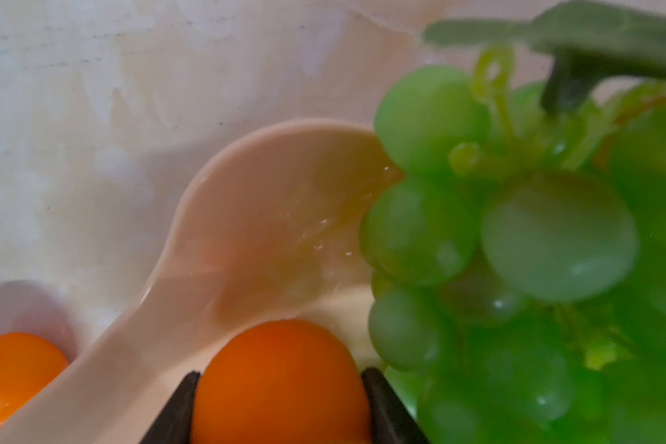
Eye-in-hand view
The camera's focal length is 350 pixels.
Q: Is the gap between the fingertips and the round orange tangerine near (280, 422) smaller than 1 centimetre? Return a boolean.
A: False
